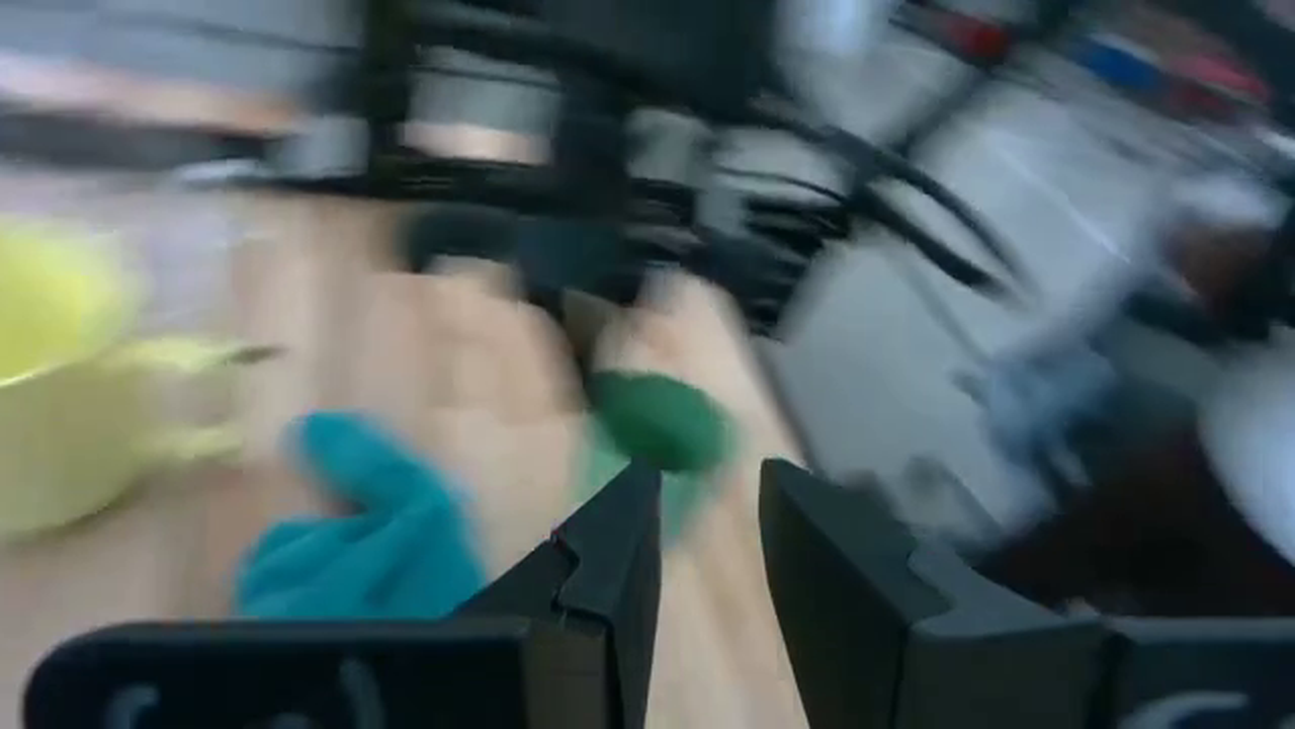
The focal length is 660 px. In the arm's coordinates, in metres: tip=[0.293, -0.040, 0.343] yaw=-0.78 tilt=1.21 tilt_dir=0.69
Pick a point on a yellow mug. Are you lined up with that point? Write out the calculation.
Yellow mug: pixel (59, 385)
Spot straight below the gripper: below the picture
Offset right in the picture ≈ -0.178 m
Offset up in the picture ≈ 0.082 m
Picture right, in the arm's axes = (cos(yaw), sin(yaw)) = (cos(-0.78), sin(-0.78)) = (0.711, -0.703)
Picture up, in the arm's axes = (-sin(yaw), cos(yaw)) = (0.703, 0.711)
Move = offset right * picture right + offset up * picture up = -0.178 * (0.711, -0.703) + 0.082 * (0.703, 0.711) = (-0.069, 0.183) m
Goal = tip + move = (0.293, -0.040) + (-0.069, 0.183) = (0.224, 0.143) m
Length of the move = sqrt((-0.069)^2 + 0.183^2) = 0.196 m
Lined up (within 0.02 m)? 0.196 >= 0.02, so no
